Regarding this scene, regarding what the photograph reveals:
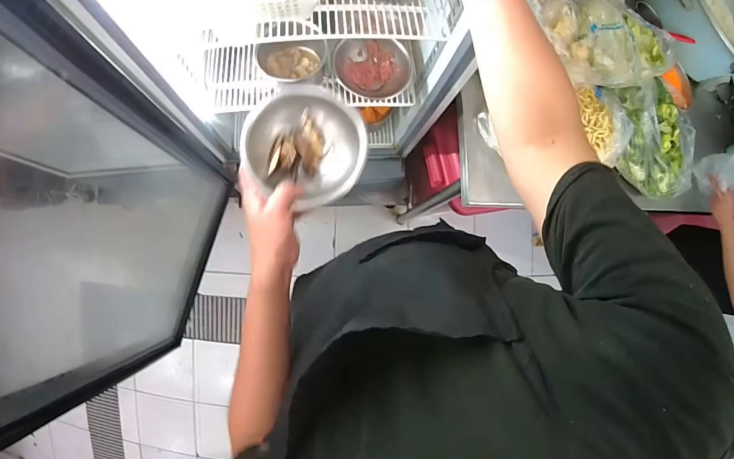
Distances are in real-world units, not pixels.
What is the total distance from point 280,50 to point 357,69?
6.55 inches

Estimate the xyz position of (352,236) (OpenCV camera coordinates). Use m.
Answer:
(-0.058, 0.027, 1.575)

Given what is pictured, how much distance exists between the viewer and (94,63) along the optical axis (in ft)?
1.021

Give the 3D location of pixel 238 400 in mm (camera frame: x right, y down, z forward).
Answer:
(-154, 218, 428)

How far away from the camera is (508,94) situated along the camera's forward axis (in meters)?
0.345

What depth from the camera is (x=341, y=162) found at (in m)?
0.485

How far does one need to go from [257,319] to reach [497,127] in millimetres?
343

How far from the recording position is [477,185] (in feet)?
2.412

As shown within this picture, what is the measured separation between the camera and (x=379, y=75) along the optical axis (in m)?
0.734

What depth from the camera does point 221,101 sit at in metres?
0.713

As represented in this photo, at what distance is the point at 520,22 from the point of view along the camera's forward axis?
310mm

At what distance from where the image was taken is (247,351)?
43.2 centimetres

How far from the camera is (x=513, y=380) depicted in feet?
0.710

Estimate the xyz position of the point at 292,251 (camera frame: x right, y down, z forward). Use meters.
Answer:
(-0.091, 0.027, 0.463)

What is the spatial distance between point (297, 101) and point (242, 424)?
0.420m
